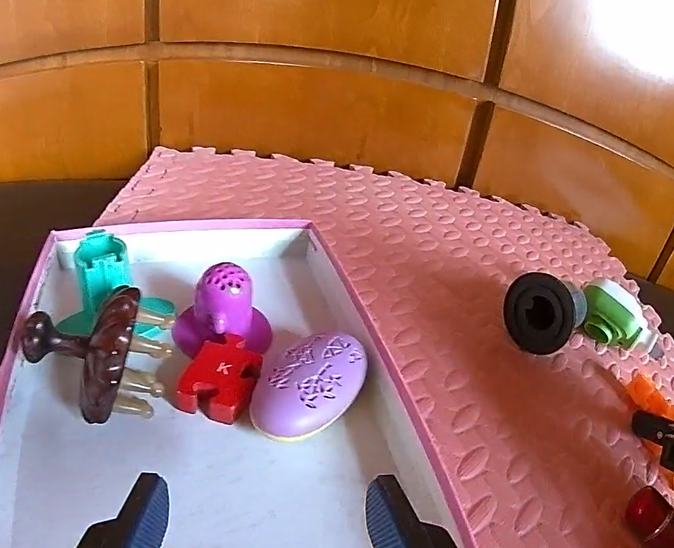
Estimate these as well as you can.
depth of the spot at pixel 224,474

Roughly 17.7 centimeters from the viewpoint.

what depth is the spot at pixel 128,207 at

The depth is 36.1 centimeters.

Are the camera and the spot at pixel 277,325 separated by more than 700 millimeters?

nope

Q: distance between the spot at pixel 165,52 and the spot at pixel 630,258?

approx 69.5 centimeters

